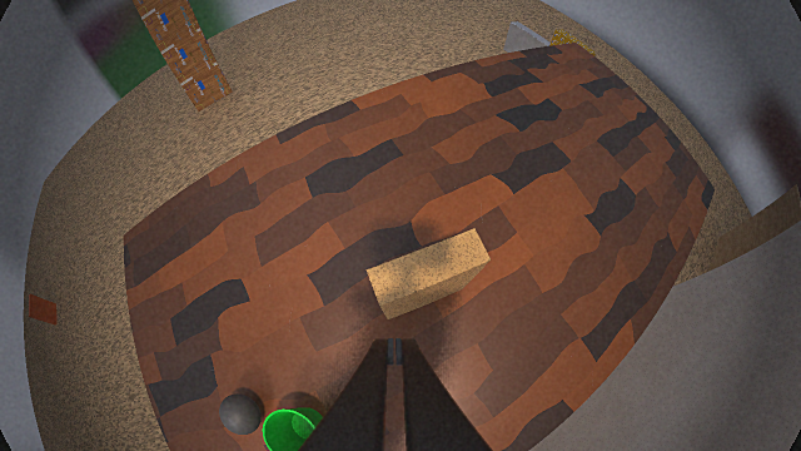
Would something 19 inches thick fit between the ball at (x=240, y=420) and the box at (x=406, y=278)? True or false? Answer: False
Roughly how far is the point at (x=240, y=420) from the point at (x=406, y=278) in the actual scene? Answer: 12 inches
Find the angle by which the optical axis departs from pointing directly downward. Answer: 24 deg
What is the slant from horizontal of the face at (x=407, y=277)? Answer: 0 deg
